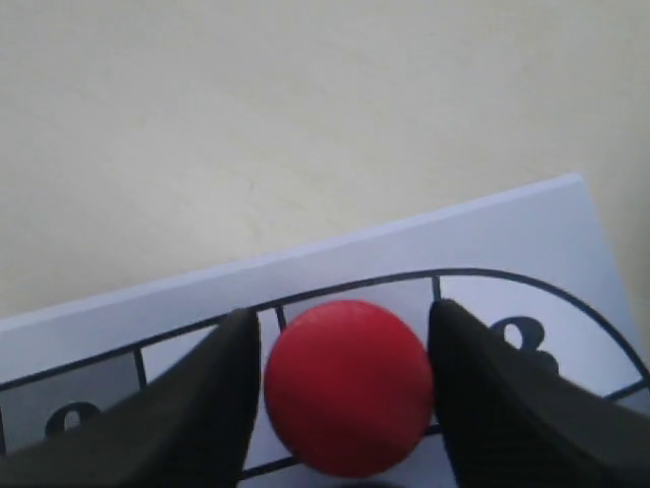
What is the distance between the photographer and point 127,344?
0.160 metres

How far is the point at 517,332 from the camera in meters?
0.154

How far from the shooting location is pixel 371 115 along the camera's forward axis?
174 mm

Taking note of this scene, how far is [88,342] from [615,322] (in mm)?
163

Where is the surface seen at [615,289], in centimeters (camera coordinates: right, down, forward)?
(8.9, 2.0, 15.5)

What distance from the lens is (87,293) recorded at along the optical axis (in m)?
0.164

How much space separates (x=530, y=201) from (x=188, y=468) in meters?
0.133

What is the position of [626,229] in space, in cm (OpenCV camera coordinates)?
(9.5, 0.2, 15.9)

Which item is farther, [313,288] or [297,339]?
[313,288]

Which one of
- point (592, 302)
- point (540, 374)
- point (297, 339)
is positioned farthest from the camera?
point (592, 302)

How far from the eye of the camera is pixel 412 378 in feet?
0.323

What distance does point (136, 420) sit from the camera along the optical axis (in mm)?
70

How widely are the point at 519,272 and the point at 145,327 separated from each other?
11.9 centimetres

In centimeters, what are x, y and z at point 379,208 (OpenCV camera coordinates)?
(1.8, -0.5, 16.6)

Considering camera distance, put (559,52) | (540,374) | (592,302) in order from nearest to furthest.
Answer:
(540,374)
(592,302)
(559,52)

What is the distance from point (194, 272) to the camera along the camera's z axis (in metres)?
0.164

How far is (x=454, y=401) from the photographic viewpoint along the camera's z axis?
102mm

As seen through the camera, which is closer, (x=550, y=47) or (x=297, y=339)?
(x=297, y=339)

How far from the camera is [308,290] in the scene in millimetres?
161

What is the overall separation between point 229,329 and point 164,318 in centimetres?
6.8

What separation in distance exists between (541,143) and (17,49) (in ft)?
0.627

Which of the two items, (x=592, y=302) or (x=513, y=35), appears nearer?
(x=592, y=302)

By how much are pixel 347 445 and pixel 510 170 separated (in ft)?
0.356
